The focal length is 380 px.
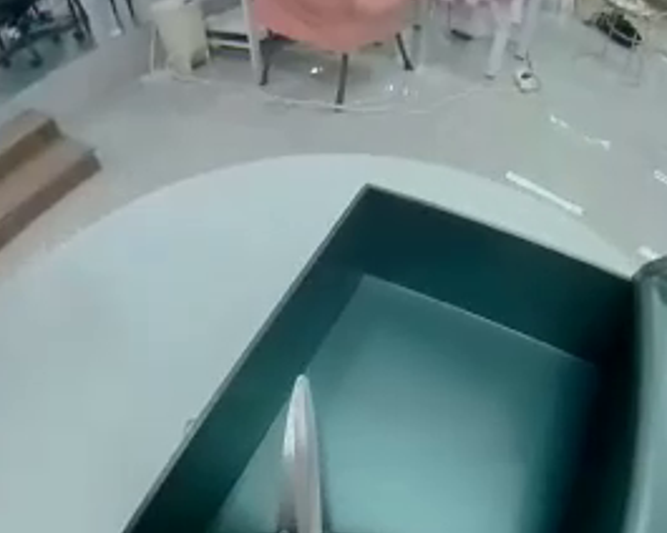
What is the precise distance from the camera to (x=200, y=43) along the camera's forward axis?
3.757 meters

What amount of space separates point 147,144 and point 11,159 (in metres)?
1.049

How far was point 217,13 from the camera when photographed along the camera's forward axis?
4.134m

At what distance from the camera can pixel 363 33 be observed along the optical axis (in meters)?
2.719

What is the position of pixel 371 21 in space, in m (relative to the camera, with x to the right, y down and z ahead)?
(0.294, -1.781, 2.666)

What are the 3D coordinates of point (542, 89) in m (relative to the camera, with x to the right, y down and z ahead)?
(2.063, -1.818, 3.606)

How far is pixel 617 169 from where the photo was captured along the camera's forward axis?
9.204ft

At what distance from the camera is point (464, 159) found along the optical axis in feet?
8.738

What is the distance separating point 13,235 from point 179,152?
4.296 ft

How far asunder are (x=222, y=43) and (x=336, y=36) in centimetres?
171.4

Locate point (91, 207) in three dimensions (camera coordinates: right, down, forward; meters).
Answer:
(-1.597, -0.459, 2.317)

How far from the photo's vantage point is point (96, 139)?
2.963 meters

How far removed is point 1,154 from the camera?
2253 mm

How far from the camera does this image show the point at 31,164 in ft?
7.870

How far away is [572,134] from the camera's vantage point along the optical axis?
306.8 centimetres

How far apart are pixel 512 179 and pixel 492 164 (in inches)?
7.19
